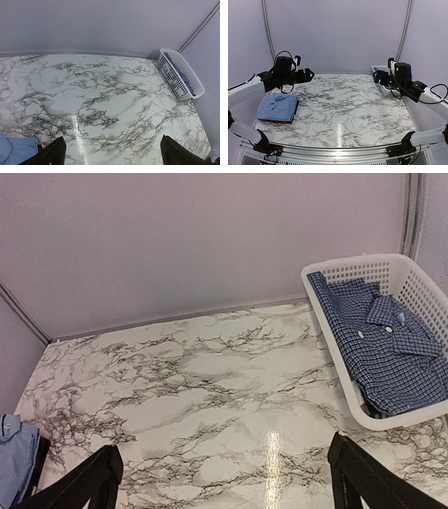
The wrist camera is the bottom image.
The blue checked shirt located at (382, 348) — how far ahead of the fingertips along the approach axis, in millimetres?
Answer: About 222 millimetres.
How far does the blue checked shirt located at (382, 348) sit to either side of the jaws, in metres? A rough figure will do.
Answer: Right: 0.26 metres.
